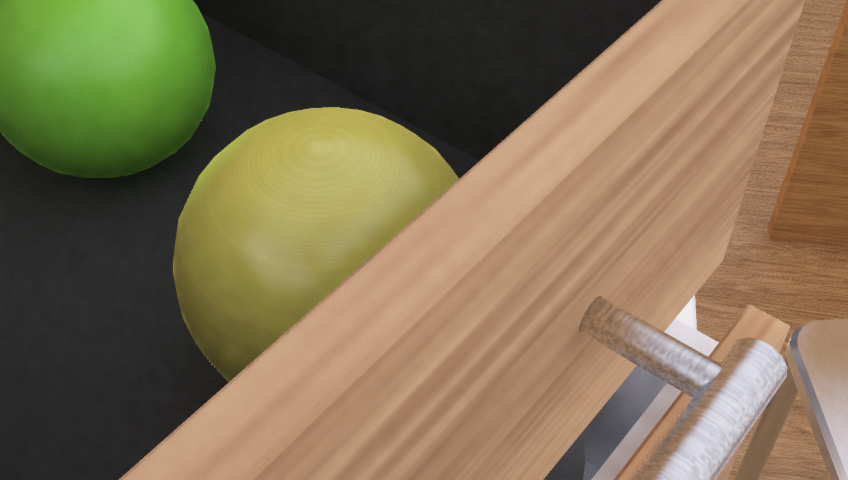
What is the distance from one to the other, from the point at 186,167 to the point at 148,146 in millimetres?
27

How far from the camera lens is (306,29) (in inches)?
12.55

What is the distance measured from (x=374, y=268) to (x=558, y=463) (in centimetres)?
17.8

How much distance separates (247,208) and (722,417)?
0.094m

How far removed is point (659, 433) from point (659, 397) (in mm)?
31

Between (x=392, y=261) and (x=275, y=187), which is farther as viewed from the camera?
(x=275, y=187)

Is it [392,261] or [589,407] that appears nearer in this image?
[392,261]

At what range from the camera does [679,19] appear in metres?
0.182

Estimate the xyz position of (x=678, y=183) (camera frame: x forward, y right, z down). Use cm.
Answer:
(20.7, 5.0, -1.1)

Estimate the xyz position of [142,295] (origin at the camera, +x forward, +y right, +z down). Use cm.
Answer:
(26.7, -7.1, 1.4)

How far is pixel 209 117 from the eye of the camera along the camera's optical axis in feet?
1.031

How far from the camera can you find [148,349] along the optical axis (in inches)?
10.05

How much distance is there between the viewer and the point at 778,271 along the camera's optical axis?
1.822 metres

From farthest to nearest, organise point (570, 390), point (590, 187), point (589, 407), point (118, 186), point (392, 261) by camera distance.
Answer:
point (118, 186) → point (589, 407) → point (570, 390) → point (590, 187) → point (392, 261)

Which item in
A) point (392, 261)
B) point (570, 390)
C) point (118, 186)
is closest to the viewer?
point (392, 261)

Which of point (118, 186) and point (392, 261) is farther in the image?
point (118, 186)

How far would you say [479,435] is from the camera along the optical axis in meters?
0.181

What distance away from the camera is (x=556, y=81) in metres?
0.264

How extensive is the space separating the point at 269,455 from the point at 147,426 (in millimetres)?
127

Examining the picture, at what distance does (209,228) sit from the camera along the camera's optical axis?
206 mm

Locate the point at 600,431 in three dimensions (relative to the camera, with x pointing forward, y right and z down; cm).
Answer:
(34.3, 5.7, 6.2)

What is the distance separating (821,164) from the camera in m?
1.730

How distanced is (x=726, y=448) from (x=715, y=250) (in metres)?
0.096
